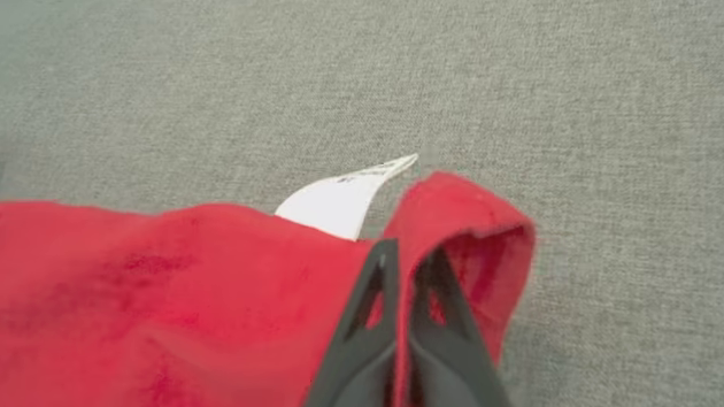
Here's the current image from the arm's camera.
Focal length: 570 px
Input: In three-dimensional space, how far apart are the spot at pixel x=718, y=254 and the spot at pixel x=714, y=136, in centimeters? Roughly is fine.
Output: approximately 4 cm
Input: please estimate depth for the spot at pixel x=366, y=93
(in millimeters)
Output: approximately 228 mm
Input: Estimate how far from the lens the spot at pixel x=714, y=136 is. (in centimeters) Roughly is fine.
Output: approximately 17 cm
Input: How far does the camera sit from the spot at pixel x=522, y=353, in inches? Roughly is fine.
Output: approximately 6 in
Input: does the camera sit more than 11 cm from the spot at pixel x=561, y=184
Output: yep
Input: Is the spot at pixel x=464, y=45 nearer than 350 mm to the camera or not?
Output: yep
